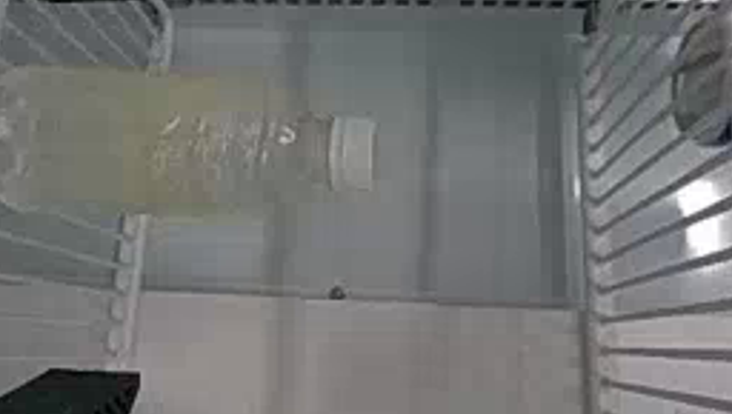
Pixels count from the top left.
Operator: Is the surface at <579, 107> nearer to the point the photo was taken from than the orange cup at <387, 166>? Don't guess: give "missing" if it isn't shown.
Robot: missing
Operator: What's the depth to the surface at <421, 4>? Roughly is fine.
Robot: 39 centimeters.
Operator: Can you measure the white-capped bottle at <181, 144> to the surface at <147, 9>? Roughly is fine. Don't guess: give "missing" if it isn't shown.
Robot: 22 centimeters.
